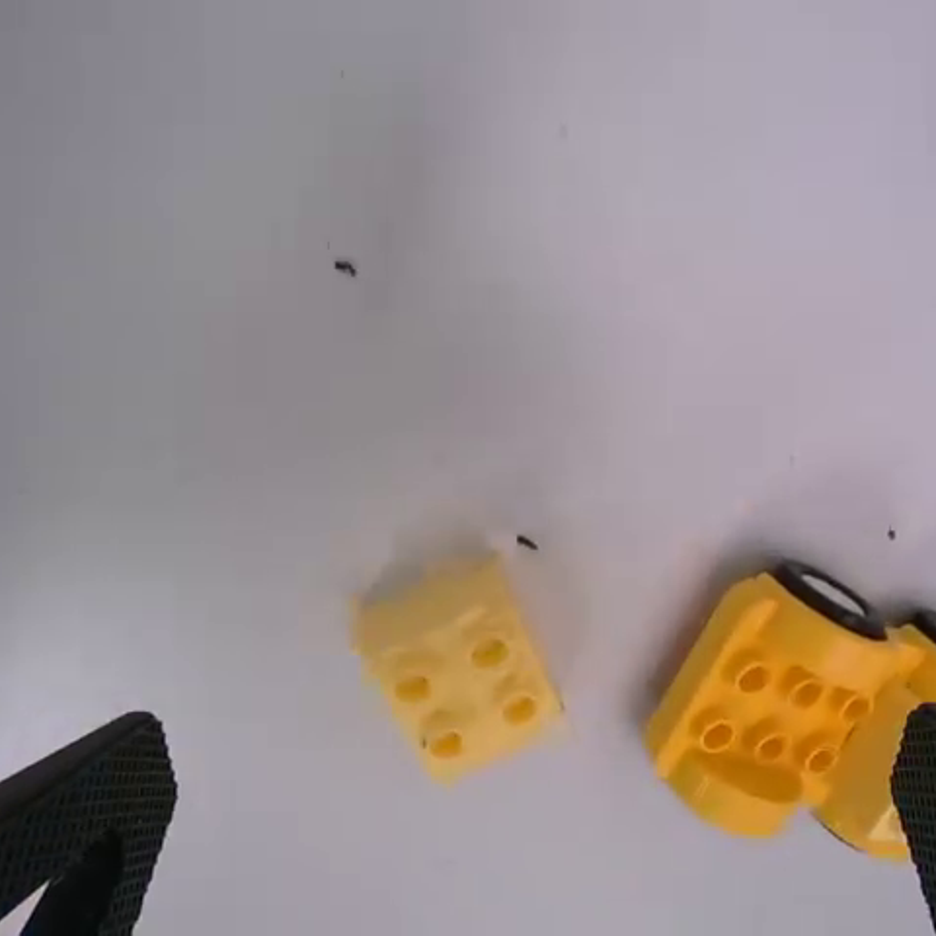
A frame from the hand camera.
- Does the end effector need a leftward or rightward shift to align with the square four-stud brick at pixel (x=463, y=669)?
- Left, that's it.
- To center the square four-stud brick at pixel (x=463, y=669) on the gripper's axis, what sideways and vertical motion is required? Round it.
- Shift 1 centimetre left and 3 centimetres down.
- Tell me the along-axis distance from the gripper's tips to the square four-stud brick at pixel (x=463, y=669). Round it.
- That'd be 5 centimetres.
